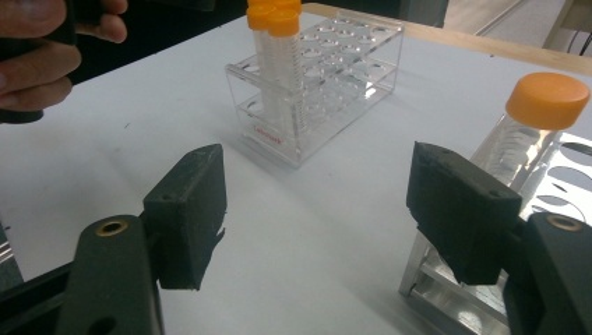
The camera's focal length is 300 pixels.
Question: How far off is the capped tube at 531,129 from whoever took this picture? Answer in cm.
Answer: 10.7

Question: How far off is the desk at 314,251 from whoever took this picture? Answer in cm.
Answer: 20.6

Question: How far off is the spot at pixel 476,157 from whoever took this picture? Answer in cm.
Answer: 15.8

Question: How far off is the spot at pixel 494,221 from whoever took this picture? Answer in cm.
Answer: 7.0

